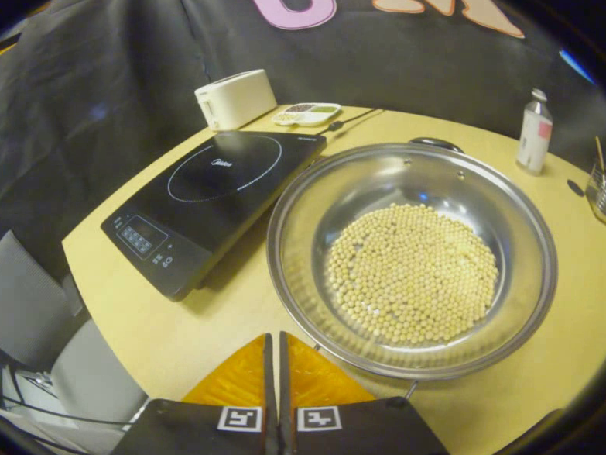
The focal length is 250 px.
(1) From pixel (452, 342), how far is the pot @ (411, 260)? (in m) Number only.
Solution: 0.104
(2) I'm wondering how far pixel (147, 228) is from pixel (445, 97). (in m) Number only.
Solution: 0.680
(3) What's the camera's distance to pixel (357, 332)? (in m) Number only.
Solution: 0.187
